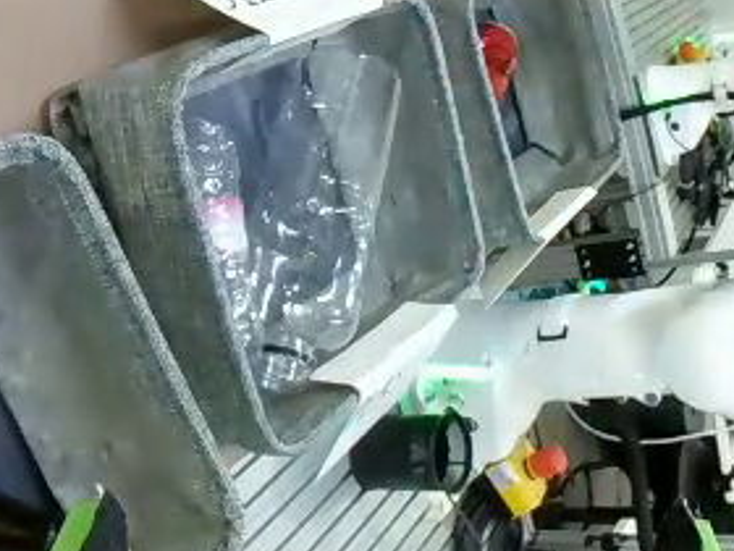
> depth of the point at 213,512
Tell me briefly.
45.5 cm, roughly.
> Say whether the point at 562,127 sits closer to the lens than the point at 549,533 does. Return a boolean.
True
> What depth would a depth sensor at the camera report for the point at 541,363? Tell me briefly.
101.5 cm.
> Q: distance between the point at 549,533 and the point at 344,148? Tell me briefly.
About 91.7 cm.
